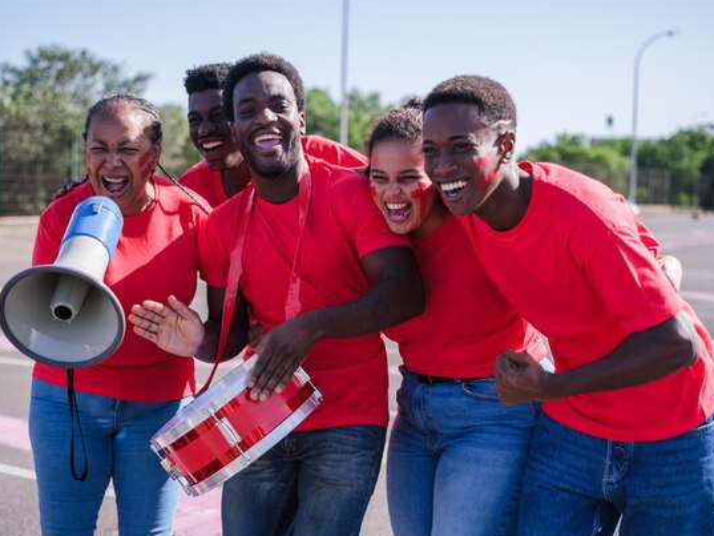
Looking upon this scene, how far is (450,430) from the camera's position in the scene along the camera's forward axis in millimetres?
3079

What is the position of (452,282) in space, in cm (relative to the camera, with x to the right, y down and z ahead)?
(33, 5, 309)

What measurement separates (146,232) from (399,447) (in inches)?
47.6

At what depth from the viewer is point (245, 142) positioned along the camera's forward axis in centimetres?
311

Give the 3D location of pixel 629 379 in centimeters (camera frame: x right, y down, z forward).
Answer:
(74, 30, 241)

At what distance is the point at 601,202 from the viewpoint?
257cm

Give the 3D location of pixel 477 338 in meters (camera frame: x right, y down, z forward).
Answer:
(0.42, 0.25, 3.11)

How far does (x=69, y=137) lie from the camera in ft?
79.8

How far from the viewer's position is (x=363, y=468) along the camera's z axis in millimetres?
3017

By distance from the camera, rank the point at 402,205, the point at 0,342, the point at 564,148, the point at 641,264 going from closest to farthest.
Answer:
1. the point at 641,264
2. the point at 402,205
3. the point at 0,342
4. the point at 564,148

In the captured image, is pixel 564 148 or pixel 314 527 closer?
pixel 314 527

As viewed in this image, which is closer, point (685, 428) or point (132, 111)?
point (685, 428)

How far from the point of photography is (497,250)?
9.11 feet

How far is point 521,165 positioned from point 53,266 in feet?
4.77

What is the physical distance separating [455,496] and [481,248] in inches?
32.5

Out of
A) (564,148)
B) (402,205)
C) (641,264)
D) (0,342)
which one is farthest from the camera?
(564,148)

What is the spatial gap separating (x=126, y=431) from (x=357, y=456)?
821 mm

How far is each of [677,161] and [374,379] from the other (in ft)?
205

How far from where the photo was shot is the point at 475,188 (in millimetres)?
2690

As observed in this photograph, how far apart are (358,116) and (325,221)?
181 feet

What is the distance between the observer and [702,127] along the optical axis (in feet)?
229

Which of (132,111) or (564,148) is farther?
(564,148)

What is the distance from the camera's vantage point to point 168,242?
3.21m
